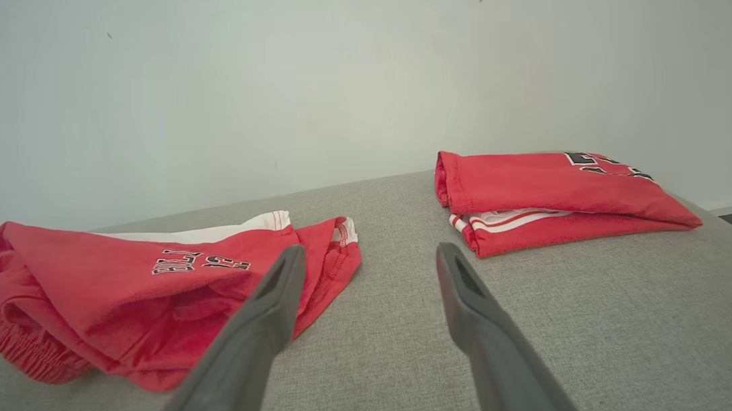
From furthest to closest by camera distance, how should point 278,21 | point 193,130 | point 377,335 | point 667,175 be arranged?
point 667,175 → point 193,130 → point 278,21 → point 377,335

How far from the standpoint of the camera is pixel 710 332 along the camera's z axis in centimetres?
17.3

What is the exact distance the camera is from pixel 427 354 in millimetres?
194

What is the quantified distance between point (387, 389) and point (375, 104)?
0.49 m

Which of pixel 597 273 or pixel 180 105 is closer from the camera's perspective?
pixel 597 273

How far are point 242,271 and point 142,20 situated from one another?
1.683 feet

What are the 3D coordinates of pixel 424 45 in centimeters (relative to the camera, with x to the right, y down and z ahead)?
(9.4, -25.4, 54.9)

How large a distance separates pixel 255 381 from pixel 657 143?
827mm

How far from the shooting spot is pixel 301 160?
2.029ft

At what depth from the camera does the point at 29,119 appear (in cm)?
57.4

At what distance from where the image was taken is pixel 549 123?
0.60 m

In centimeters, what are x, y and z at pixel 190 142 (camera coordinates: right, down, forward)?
(-30.5, -10.9, 59.9)

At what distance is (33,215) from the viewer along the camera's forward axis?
25.31 inches

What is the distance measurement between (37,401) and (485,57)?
26.23 inches

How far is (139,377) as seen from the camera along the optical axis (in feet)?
0.65

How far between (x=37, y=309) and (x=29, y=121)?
0.58 m

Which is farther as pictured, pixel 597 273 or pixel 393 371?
pixel 597 273

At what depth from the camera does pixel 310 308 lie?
0.776 feet

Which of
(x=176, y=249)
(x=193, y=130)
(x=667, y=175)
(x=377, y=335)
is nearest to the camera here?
(x=377, y=335)

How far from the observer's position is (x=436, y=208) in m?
0.35

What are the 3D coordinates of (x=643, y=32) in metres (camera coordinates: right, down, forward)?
(0.465, -0.292, 0.543)

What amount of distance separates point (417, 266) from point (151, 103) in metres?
0.55

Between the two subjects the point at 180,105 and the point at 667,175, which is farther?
the point at 667,175
